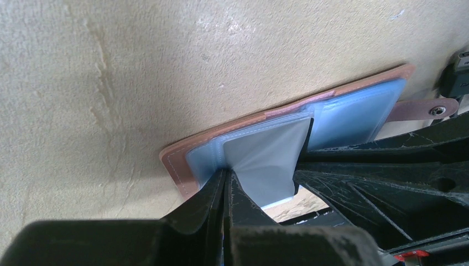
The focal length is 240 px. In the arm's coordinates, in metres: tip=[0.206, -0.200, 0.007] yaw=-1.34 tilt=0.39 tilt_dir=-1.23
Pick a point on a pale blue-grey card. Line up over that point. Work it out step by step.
Pale blue-grey card: at (265, 160)
Spot straight below the gripper: (222, 167)
Error right in the picture ≈ 0.027 m
Error up in the picture ≈ 0.004 m
Picture right, in the arm's axes = (cos(yaw), sin(yaw)) = (cos(-1.34), sin(-1.34)) = (0.229, -0.973)
Picture up, in the arm's axes = (-sin(yaw), cos(yaw)) = (0.973, 0.229)
Move = error right × picture right + error up × picture up = 0.027 × (0.229, -0.973) + 0.004 × (0.973, 0.229) = (0.010, -0.025) m
Goal = tip + move = (0.206, -0.200) + (0.010, -0.025) = (0.216, -0.225) m
Distance to move = √(0.010² + (-0.025)²) = 0.027 m
Lined up already (within 0.02 m)? 0.027 ≥ 0.02, so no
